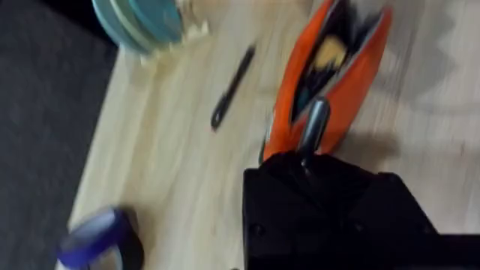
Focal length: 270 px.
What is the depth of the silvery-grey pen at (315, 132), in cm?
18.0
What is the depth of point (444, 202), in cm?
31.1
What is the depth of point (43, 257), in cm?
159.6
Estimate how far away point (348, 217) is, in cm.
12.9
